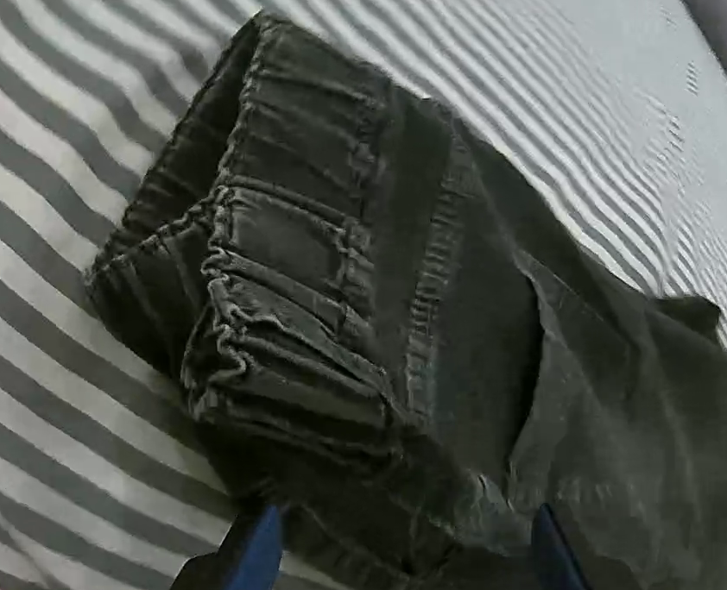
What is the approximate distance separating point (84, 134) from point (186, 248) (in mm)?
60

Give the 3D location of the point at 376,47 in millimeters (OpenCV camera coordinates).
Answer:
(4, -122, 241)

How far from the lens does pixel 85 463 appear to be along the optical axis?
144 mm

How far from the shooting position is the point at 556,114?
32.3cm

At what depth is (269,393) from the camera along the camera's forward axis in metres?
0.126

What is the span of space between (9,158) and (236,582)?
5.87 inches

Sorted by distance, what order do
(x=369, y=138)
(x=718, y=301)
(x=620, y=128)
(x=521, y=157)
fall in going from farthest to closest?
1. (x=718, y=301)
2. (x=620, y=128)
3. (x=521, y=157)
4. (x=369, y=138)

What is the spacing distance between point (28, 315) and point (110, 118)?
73mm

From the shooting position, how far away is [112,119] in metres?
0.166

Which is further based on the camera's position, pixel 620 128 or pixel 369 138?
pixel 620 128

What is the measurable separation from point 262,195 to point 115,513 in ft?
0.359

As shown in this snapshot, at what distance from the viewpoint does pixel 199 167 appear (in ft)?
0.565

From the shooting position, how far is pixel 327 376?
134 mm

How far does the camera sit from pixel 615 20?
0.463 metres

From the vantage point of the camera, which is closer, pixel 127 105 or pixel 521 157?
pixel 127 105

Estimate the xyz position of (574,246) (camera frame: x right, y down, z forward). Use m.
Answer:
(0.107, -0.027, 0.257)

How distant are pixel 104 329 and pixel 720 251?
0.582 m

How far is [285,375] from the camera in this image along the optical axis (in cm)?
12.8

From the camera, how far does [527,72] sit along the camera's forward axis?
1.036 ft

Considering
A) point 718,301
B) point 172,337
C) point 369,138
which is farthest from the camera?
point 718,301

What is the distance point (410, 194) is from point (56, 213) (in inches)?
4.85

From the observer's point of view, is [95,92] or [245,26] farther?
[245,26]

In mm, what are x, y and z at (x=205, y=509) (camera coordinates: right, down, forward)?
(-54, 70, 162)
